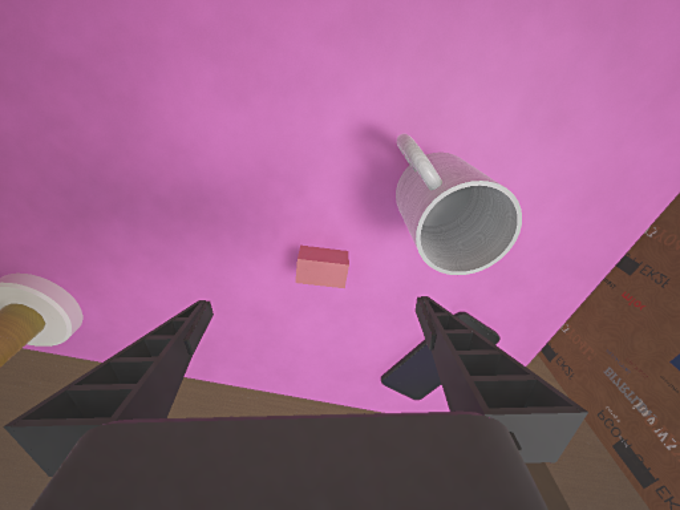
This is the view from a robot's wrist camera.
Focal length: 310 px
**In terms of depth, which comes first from the camera: the phone at (x=420, y=364) or the mug at (x=461, y=217)? Tell me briefly.**
Going with the mug.

**How far is point (x=97, y=11) from where the picture was taken? Tell me briefly.**
The depth is 0.216 m.

**Which is closer: point (x=100, y=98), point (x=654, y=343)? Tell me briefly.**
Going with point (x=100, y=98).

**Looking at this photo, is point (x=201, y=363) or point (x=336, y=214) farther from where the picture was taken? Tell me briefly.**
Looks like point (x=201, y=363).

